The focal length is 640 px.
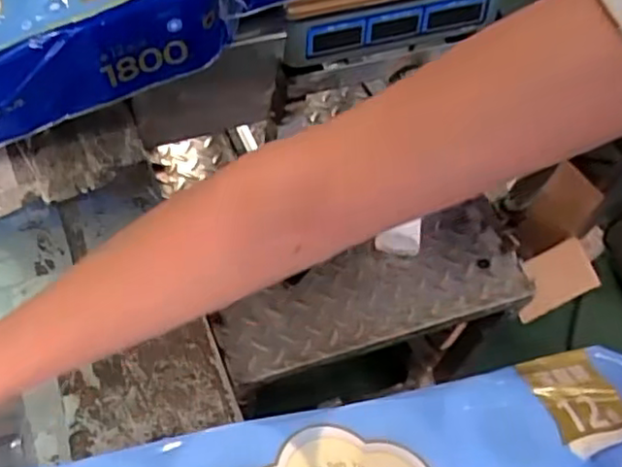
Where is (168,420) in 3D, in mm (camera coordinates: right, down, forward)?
(-132, 171, 575)

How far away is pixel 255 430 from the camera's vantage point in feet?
1.531

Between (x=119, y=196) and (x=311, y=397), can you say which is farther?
(x=311, y=397)

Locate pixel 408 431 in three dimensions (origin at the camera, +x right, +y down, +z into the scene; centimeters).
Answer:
(6.6, 14.5, 49.9)

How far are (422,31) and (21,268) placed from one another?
1.939ft

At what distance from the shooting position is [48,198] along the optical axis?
0.680 meters

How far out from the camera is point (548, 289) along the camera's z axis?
1306mm

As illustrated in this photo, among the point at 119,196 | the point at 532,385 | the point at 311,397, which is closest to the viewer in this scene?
the point at 532,385

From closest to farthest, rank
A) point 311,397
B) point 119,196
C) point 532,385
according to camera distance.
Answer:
point 532,385
point 119,196
point 311,397

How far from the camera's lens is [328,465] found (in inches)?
18.40

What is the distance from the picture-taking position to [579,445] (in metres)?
0.532

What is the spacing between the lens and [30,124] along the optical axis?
65.9cm

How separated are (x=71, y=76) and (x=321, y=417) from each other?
16.73 inches

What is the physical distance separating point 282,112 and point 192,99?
12.4cm

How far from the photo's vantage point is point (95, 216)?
0.675 metres

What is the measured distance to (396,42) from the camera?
0.880 meters

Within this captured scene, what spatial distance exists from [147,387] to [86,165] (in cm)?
27.9

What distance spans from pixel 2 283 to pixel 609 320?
1.407 meters

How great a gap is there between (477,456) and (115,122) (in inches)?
20.56

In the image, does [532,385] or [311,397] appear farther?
[311,397]

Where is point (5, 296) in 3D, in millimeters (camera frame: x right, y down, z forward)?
(-311, 65, 608)

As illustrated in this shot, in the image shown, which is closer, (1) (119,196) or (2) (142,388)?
(2) (142,388)

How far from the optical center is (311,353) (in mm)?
938
